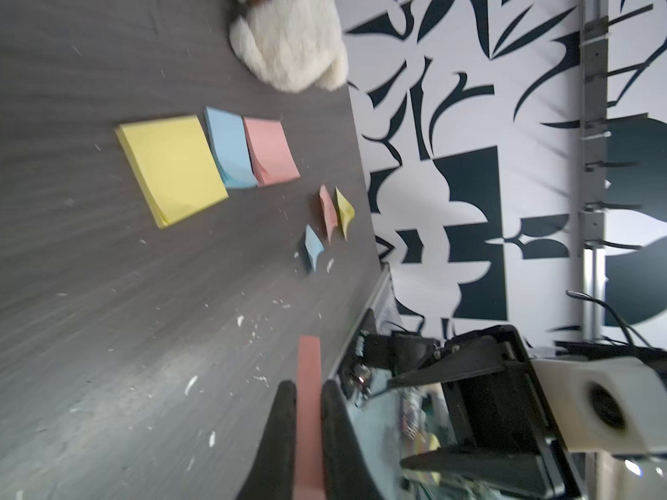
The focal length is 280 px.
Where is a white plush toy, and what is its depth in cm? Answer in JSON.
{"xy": [285, 38], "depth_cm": 30.8}
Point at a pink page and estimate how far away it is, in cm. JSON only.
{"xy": [274, 169], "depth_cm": 35.8}
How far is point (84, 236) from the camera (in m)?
0.188
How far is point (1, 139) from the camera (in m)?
0.157
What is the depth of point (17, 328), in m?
0.158
